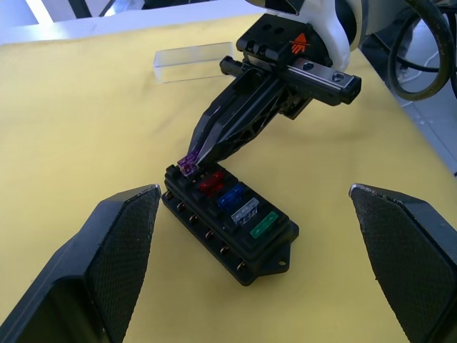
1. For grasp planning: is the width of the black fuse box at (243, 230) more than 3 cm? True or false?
True
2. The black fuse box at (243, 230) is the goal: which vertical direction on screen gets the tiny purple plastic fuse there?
Down
